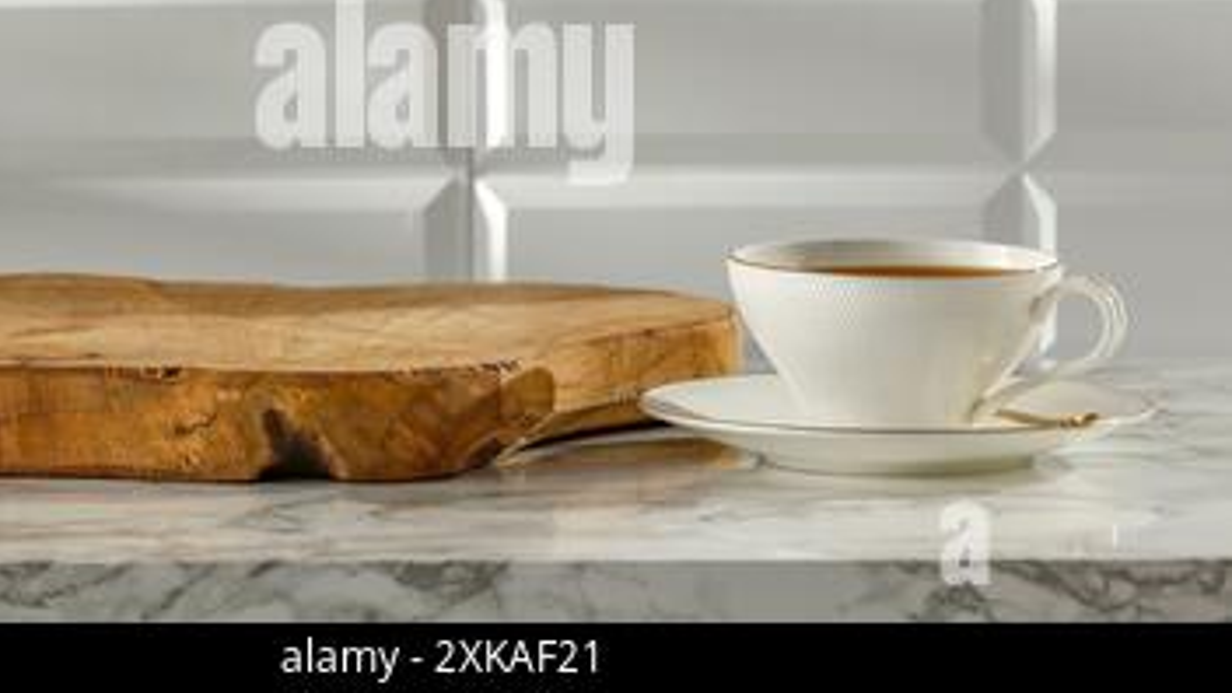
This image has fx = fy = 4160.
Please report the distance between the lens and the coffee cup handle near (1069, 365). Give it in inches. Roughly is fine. 50 inches from the camera.
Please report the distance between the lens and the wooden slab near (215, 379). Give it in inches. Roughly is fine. 48 inches from the camera.
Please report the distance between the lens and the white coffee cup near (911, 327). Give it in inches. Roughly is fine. 48 inches from the camera.
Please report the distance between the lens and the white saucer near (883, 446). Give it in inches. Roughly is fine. 48 inches from the camera.
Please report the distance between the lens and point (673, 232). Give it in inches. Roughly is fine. 65 inches from the camera.
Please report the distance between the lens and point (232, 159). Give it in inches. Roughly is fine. 65 inches from the camera.
